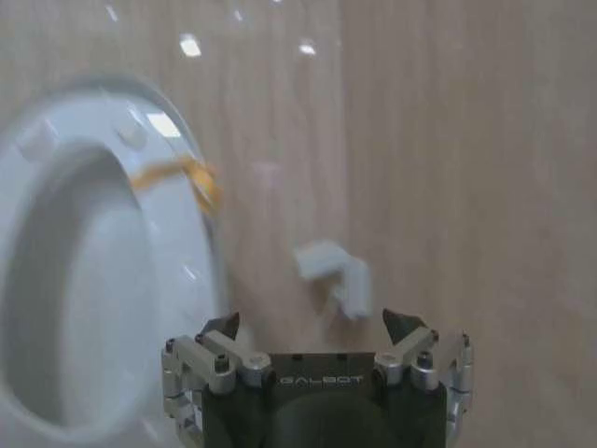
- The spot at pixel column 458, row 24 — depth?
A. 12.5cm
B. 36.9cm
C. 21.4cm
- B. 36.9cm
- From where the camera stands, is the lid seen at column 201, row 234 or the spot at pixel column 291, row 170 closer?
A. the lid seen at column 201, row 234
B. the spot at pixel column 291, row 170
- A. the lid seen at column 201, row 234
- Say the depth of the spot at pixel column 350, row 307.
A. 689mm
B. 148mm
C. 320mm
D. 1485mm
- A. 689mm
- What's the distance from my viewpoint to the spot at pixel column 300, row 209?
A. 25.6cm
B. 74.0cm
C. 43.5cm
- B. 74.0cm
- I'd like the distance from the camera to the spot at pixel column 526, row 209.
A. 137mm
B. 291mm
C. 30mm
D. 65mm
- B. 291mm
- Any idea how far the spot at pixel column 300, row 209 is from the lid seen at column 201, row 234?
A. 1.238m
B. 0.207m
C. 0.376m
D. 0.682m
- C. 0.376m
